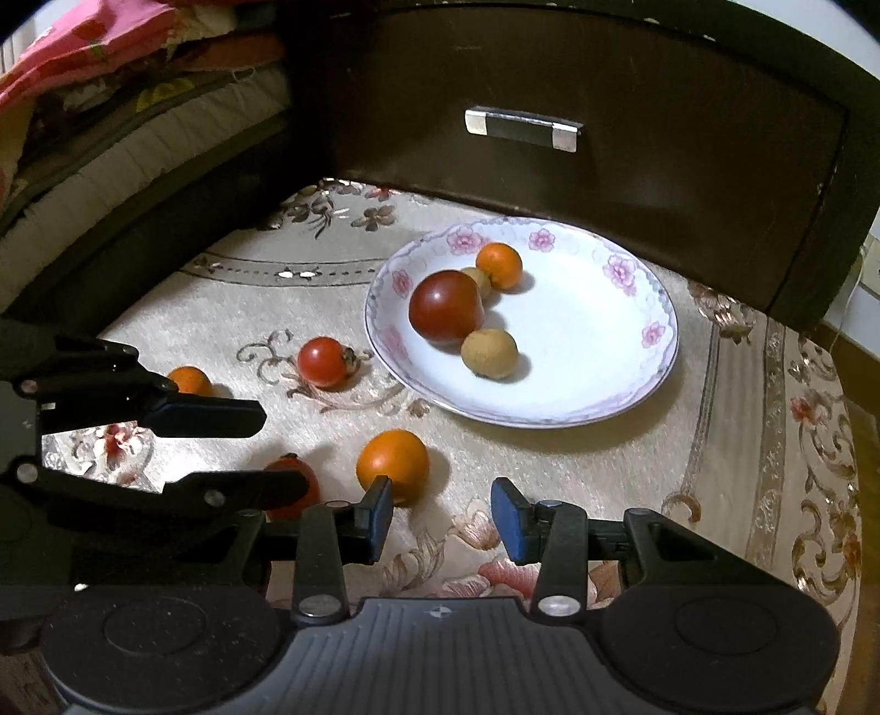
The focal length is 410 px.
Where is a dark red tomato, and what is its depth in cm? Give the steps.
Pixel: (444, 303)
Opposite edges: (409, 316), (480, 299)
Apparent span = √((480 - 409)² + (316 - 299)²) = 73 px
Physical span ≈ 4.0 cm
Distance = focal length × physical span / apparent span = 410 × 4.0 / 73 = 22.5 cm
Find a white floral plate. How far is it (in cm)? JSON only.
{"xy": [591, 321], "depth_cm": 23.9}
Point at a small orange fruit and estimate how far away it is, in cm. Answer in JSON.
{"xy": [499, 262], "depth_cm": 24.7}
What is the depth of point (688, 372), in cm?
21.8
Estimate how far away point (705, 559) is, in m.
0.061
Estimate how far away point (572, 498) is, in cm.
17.7
